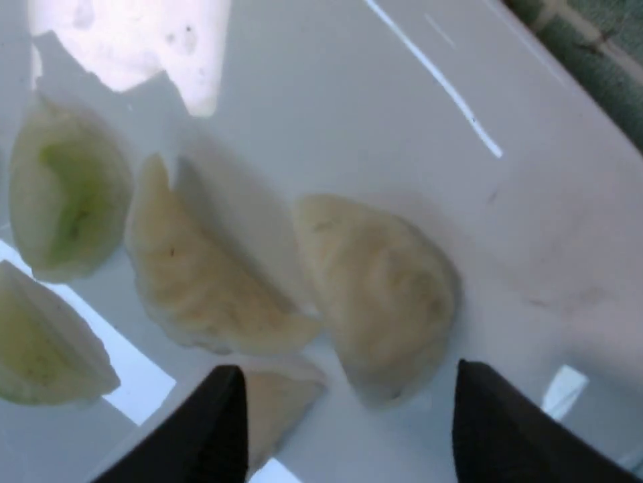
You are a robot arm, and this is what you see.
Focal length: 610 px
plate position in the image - <488, 100>
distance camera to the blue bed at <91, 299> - No blue bed in view.
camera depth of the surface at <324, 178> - 149 millimetres.
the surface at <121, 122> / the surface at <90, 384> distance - 77 millimetres.
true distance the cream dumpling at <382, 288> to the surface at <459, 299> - 21 millimetres.
